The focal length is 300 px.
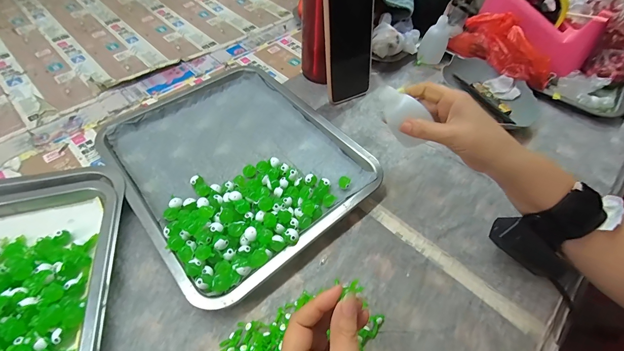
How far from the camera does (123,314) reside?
28.6cm

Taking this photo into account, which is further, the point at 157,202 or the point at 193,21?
the point at 193,21

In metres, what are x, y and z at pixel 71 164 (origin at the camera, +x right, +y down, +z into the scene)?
(-0.313, -0.014, 0.390)

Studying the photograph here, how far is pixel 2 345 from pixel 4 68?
467mm

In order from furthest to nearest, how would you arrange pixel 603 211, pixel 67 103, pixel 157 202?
pixel 67 103 → pixel 157 202 → pixel 603 211

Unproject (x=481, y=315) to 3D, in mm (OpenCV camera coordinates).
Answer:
(168, 138, 297)

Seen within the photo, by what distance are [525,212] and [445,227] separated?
81 mm

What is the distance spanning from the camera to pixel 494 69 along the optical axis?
1.658 feet

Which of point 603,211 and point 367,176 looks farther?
point 367,176

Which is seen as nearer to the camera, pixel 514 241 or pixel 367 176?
pixel 514 241

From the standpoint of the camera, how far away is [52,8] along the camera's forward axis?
1.998 feet

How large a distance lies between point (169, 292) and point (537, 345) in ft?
1.175

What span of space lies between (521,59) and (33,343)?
69.1 cm

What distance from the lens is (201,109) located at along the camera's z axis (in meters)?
0.451

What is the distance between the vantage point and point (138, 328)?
0.279 m

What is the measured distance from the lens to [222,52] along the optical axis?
0.552m

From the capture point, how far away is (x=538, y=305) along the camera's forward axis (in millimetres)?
301

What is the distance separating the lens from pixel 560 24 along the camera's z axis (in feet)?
1.627

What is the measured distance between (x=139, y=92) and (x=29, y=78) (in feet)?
0.590

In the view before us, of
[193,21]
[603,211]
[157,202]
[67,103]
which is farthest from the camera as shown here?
[193,21]

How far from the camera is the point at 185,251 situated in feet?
0.978

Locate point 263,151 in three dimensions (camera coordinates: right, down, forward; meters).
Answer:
(-0.067, -0.032, 0.412)

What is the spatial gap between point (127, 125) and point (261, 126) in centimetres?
18.4
